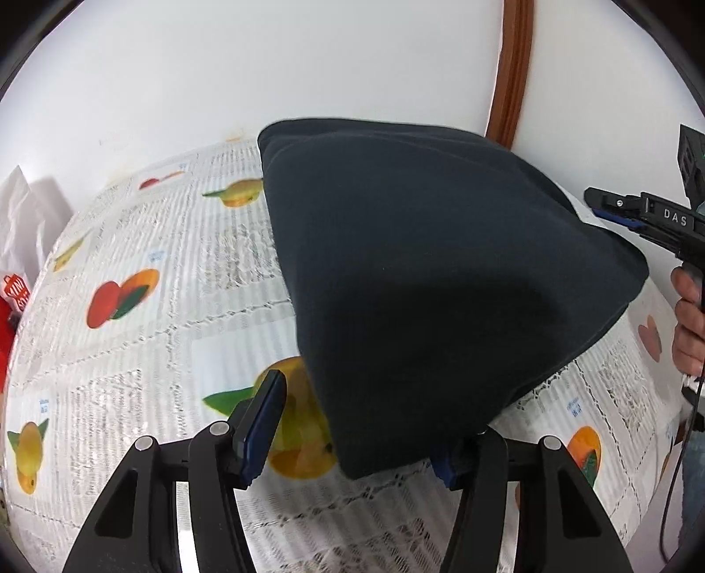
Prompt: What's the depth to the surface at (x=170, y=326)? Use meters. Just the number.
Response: 0.150

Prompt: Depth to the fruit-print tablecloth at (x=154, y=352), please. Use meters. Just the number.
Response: 0.138

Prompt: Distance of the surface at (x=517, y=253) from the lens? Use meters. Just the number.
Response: 0.094

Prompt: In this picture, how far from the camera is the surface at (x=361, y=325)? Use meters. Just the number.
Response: 0.083

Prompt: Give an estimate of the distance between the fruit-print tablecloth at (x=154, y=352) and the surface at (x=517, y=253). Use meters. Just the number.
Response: 0.204

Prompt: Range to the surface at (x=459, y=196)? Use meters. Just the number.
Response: 0.114

